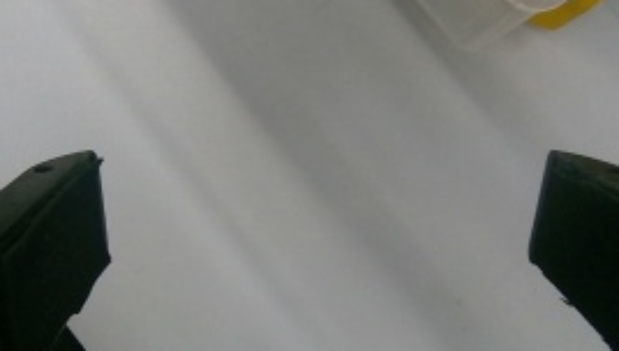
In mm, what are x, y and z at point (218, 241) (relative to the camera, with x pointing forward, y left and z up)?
(270, 50, -35)

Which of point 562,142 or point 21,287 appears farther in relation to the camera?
point 562,142

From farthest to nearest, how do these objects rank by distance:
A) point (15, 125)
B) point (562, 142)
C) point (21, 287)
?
point (562, 142), point (15, 125), point (21, 287)

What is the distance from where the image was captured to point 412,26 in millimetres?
284

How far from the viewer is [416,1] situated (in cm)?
28.4

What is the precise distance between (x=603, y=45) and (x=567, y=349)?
170 millimetres

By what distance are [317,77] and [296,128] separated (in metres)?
0.031

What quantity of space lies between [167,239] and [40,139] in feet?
0.292

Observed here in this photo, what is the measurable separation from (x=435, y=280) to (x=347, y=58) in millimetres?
130

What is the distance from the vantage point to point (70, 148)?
0.267 metres

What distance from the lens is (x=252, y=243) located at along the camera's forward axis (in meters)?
0.272

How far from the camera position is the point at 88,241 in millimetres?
89

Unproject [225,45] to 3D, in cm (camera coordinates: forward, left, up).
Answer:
(27.6, 4.7, 7.3)

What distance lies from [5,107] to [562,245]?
0.278 meters

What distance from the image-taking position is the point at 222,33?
0.276m

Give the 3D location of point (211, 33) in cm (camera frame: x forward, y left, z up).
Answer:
(27.5, 5.5, 7.9)

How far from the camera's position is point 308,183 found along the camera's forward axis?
275 mm

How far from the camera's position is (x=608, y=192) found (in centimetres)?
8.2

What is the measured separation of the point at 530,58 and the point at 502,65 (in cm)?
1.6

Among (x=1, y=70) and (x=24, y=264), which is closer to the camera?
(x=24, y=264)

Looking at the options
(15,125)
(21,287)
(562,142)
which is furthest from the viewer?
(562,142)

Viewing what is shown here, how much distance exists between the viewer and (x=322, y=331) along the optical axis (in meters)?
0.272

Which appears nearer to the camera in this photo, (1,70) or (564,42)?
(1,70)
